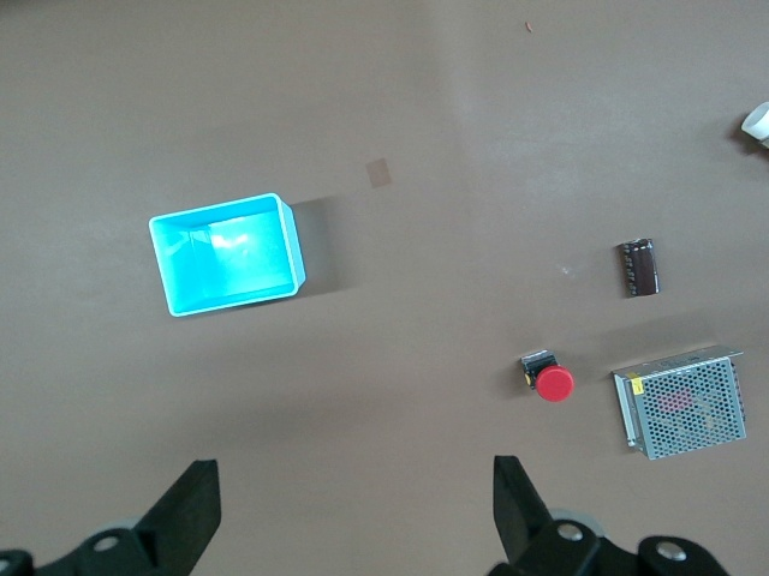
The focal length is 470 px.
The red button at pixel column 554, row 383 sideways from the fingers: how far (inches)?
right: 7.2 inches

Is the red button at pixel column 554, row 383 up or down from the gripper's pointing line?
down

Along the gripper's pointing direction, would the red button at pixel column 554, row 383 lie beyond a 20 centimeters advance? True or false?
true

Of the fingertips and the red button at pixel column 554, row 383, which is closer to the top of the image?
the red button at pixel column 554, row 383

